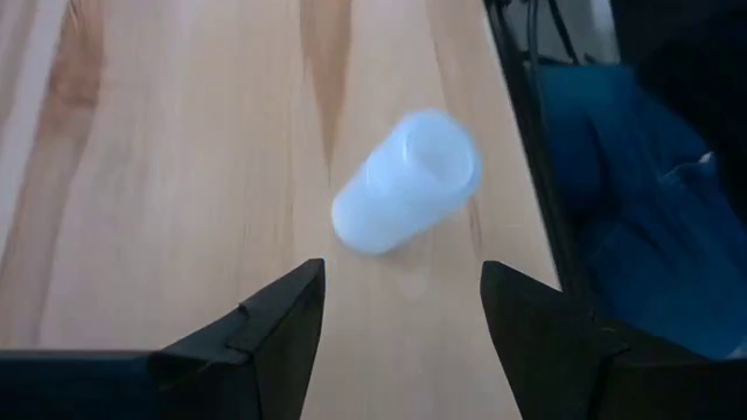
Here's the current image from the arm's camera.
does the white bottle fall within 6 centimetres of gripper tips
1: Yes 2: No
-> 1
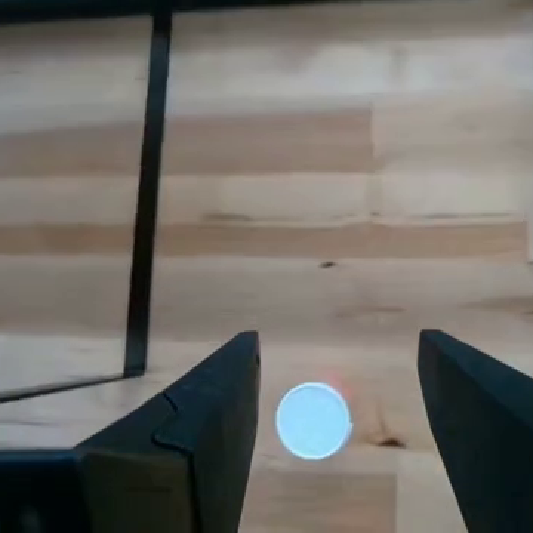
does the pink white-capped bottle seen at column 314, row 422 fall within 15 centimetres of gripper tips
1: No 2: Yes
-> 2
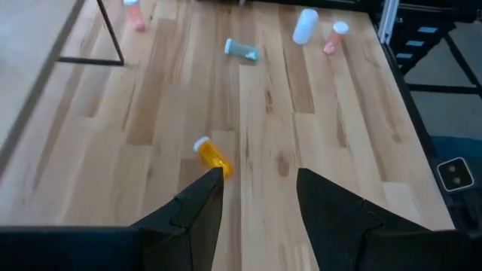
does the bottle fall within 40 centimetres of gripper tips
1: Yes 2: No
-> 1
